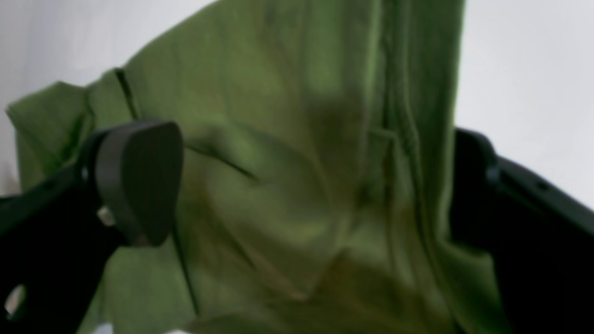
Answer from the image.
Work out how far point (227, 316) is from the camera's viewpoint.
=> Approximately 13.6 cm
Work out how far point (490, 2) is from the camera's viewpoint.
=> Approximately 10.6 cm
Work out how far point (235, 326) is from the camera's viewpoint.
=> Approximately 13.3 cm
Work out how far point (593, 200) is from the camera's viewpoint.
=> Approximately 9.4 cm
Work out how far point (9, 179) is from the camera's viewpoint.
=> Approximately 42.8 cm
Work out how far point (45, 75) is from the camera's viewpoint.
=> Approximately 34.7 cm
